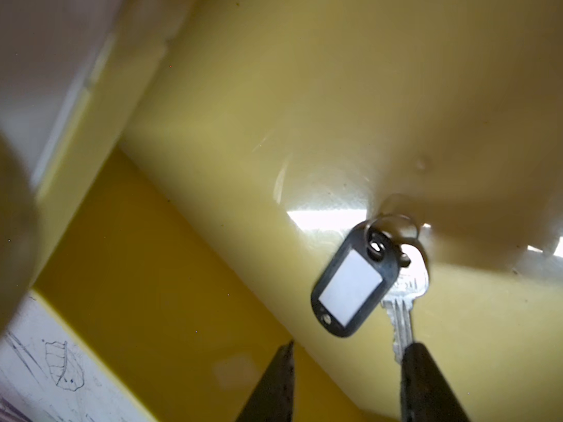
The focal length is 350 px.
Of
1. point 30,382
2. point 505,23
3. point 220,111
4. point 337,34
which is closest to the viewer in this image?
point 505,23

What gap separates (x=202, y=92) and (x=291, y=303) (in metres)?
0.087

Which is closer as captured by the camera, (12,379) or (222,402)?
(222,402)

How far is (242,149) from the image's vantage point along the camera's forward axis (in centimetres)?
13.5

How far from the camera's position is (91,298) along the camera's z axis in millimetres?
129

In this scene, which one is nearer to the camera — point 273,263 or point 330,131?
point 330,131

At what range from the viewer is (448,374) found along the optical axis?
0.134m

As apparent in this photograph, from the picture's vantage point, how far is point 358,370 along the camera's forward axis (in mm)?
152

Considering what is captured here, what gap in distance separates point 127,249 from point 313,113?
0.083 meters

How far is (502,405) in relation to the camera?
0.126m

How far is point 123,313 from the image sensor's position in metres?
0.132

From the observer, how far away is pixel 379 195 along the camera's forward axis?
4.52 inches

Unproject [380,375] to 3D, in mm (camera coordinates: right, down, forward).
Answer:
(42, 63, 149)

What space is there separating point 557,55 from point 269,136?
0.092 metres

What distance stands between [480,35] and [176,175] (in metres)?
0.125

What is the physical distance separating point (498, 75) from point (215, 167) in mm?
106

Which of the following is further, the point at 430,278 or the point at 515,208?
the point at 430,278

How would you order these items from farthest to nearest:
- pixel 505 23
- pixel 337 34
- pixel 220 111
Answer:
pixel 220 111
pixel 337 34
pixel 505 23

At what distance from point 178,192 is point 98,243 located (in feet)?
0.111

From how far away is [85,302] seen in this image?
127mm

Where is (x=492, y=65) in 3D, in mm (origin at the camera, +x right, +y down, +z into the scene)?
(57, -37, 82)

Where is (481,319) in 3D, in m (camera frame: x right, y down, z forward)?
(0.070, 0.036, 0.116)

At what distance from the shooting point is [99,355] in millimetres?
122
